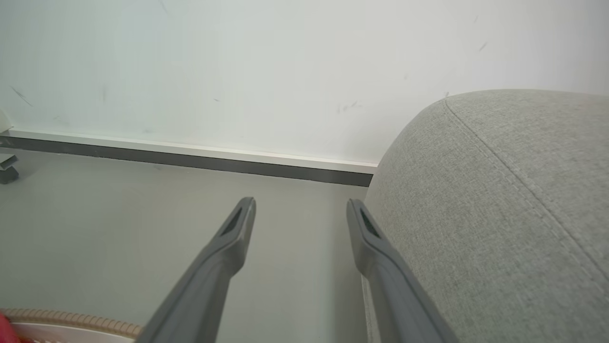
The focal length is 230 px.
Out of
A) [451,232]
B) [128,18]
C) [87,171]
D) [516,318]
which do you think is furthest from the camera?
[87,171]

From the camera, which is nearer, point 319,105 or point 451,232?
point 451,232

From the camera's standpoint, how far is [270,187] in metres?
0.600

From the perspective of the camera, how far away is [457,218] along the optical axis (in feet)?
0.489

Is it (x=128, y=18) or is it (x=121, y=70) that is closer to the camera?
(x=128, y=18)

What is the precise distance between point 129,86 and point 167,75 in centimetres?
10.6

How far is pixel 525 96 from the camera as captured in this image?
189mm

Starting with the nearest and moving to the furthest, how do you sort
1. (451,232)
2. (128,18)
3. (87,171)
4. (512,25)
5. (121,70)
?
(451,232)
(512,25)
(128,18)
(121,70)
(87,171)

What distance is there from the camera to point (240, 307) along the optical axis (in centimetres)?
37.7

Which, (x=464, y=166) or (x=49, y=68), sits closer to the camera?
(x=464, y=166)

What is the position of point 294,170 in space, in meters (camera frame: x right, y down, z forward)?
(-0.024, -0.050, 0.605)

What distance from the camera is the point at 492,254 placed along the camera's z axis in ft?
0.397

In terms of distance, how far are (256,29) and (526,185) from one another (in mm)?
460

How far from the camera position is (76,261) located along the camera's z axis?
41.5 cm

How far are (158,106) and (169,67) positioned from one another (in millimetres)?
104

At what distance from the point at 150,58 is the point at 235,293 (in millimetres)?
495

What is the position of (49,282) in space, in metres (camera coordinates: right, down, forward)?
(-0.442, 0.161, 0.379)

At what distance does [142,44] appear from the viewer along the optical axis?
0.453 meters

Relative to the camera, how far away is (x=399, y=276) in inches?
2.80

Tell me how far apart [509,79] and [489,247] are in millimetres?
473

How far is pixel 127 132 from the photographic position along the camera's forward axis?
0.593m

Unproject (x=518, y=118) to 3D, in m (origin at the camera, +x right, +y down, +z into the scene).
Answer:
(0.158, -0.052, 0.165)

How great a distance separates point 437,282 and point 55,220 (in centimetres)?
70.4
